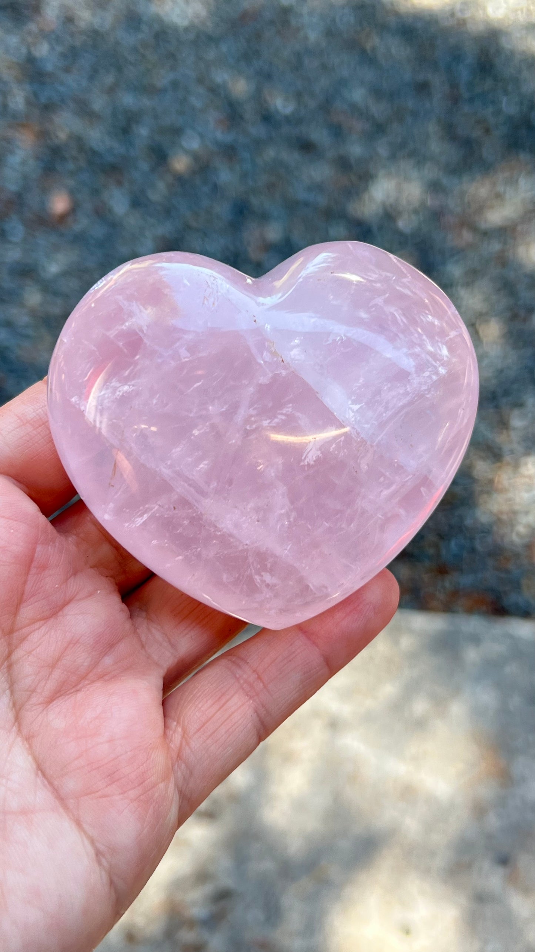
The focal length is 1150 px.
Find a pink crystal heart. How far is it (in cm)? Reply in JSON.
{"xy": [266, 421], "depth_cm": 24.5}
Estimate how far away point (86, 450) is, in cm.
25.0
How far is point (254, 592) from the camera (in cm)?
25.1
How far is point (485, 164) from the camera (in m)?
0.339
